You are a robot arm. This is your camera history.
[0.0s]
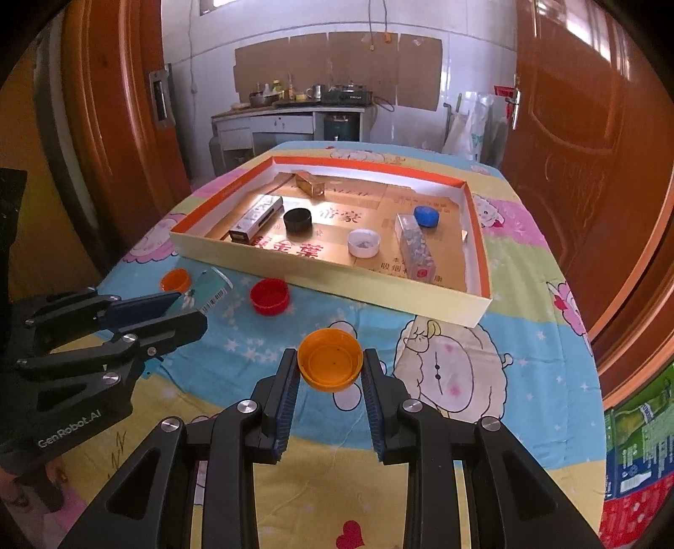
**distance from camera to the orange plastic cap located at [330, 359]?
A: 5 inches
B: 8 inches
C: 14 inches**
A

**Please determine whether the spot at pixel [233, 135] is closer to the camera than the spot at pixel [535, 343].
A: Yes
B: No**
B

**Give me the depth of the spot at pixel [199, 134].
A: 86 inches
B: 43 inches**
A

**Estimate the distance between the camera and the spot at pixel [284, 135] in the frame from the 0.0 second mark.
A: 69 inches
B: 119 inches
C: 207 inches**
A

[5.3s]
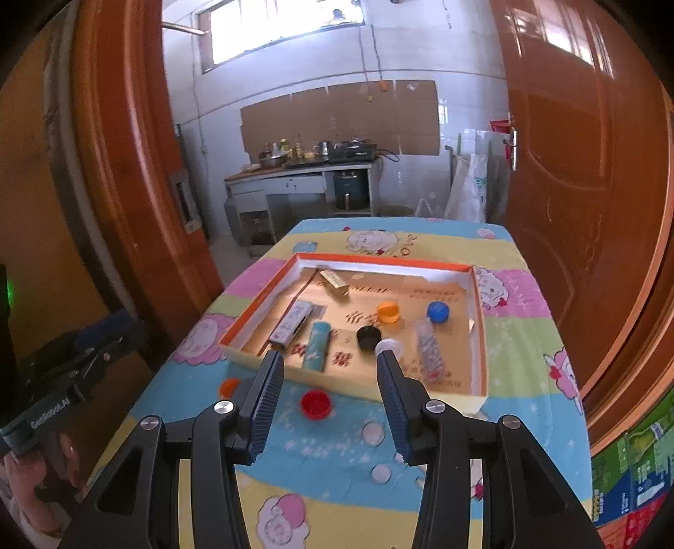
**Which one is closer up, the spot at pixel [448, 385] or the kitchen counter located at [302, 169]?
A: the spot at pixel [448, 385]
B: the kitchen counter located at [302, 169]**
A

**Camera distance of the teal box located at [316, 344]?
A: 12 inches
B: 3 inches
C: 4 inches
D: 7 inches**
A

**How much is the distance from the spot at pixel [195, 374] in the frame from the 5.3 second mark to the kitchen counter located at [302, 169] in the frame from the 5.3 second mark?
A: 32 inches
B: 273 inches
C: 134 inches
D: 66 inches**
D

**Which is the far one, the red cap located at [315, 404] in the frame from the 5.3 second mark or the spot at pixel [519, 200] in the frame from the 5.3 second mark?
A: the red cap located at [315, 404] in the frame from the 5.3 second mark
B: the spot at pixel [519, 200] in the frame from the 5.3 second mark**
B

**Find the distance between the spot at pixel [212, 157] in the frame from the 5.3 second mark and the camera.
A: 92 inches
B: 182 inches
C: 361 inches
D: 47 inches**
A

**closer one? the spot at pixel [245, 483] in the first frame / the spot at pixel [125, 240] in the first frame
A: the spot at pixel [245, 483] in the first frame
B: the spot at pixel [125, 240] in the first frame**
A

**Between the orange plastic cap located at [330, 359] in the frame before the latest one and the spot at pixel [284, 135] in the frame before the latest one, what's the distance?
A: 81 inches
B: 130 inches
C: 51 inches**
A

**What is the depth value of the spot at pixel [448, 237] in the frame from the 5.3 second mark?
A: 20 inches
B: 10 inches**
A

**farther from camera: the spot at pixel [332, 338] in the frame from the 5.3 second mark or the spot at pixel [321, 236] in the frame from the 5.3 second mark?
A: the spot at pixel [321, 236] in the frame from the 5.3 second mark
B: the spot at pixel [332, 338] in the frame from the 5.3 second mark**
A

